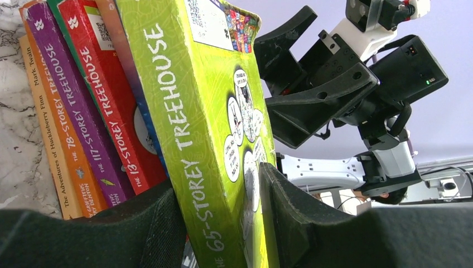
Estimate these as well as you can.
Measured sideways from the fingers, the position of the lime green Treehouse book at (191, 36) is 0.4in to the left.
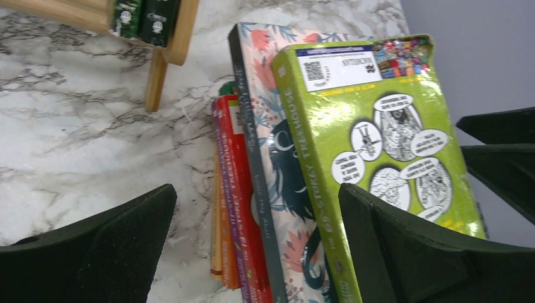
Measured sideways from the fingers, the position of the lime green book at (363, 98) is 2.8in to the right.
